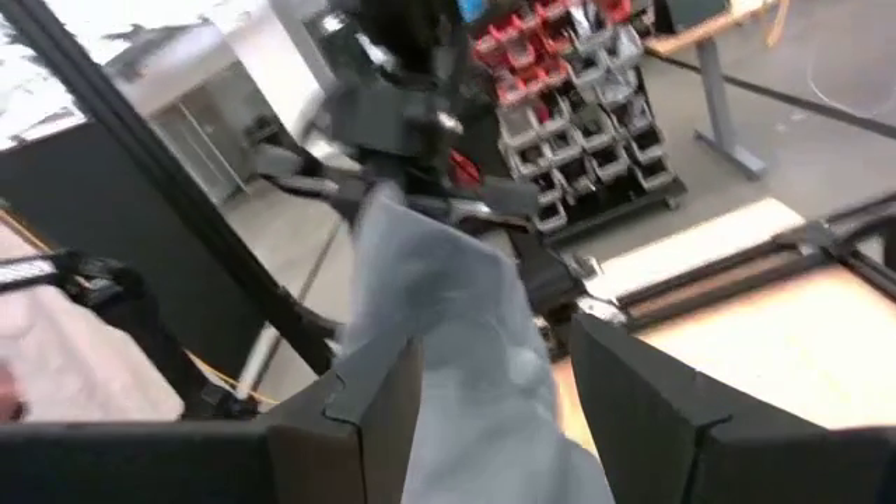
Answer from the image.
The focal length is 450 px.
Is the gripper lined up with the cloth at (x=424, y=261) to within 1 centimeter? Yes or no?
no
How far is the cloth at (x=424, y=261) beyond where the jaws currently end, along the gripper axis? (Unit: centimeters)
9.6 centimeters forward.
